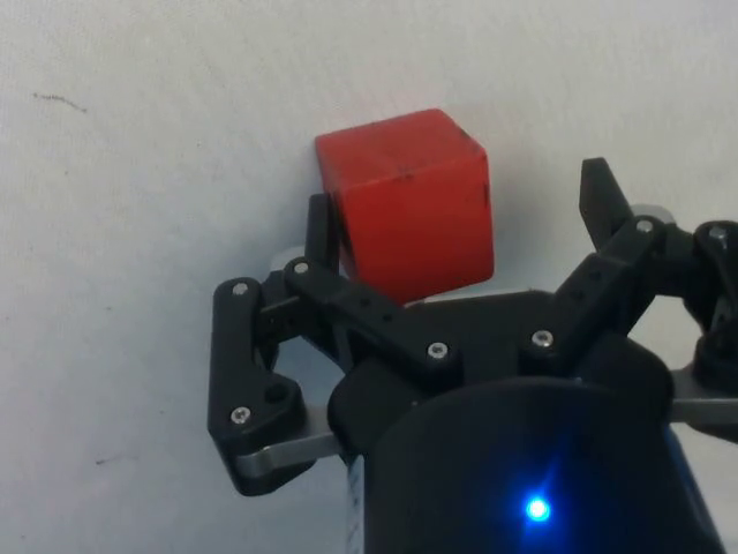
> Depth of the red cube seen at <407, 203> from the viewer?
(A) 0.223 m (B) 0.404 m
A
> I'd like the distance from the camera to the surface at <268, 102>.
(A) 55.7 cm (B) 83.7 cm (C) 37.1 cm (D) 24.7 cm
D
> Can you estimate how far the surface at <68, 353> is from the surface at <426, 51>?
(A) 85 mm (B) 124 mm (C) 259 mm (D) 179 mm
D
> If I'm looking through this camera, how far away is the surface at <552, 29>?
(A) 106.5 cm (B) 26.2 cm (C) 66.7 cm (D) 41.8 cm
B
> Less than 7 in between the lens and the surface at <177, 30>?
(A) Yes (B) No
B
